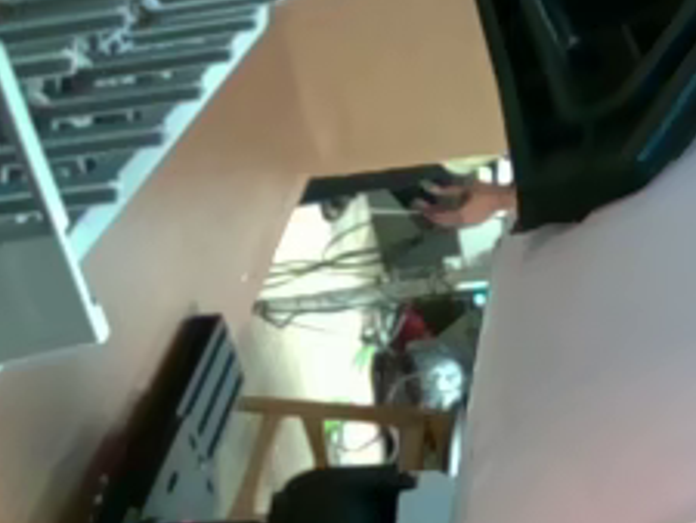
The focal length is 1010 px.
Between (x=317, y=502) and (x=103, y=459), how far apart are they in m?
0.136

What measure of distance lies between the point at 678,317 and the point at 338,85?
0.896 m

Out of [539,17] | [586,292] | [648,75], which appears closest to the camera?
[586,292]

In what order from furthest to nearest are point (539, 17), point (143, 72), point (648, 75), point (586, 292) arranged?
point (143, 72) > point (539, 17) > point (648, 75) > point (586, 292)

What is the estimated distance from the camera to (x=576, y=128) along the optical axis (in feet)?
0.393

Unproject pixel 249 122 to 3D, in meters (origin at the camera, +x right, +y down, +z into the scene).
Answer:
(-0.078, -0.114, 0.826)

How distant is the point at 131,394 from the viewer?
592mm

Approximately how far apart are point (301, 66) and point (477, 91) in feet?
0.553

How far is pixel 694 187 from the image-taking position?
0.096 meters

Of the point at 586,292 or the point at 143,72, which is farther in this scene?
the point at 143,72

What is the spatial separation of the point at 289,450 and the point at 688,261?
267.7cm

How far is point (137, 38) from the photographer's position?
583 mm

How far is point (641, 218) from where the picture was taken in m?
0.097

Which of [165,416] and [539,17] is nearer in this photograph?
[539,17]

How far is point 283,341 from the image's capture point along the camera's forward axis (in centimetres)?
293.1

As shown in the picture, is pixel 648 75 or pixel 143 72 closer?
pixel 648 75

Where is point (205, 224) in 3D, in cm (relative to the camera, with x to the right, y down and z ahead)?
(-9.8, -2.7, 72.1)

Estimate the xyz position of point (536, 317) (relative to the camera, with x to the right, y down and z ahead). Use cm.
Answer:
(1.8, 0.5, 9.3)

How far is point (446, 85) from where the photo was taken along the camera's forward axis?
0.931 metres

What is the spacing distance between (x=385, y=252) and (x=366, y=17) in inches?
92.16

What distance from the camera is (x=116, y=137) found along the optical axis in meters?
0.448

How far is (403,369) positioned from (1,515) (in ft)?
9.640

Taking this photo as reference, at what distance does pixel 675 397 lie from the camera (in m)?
0.069
